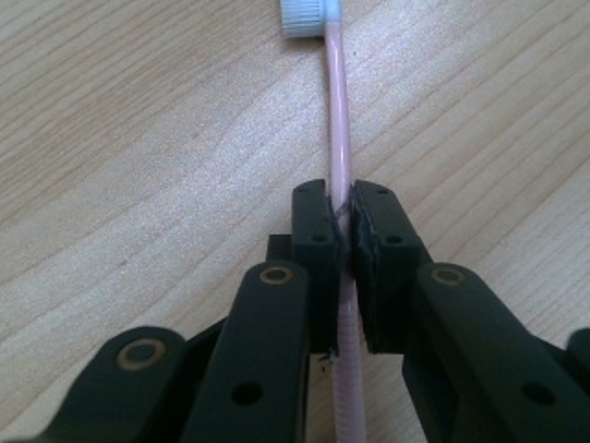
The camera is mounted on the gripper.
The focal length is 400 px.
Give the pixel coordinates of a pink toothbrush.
x=340, y=120
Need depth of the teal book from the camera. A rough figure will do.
I don't see any teal book in this image.
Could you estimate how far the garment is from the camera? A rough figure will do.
The camera can't see the garment from here.
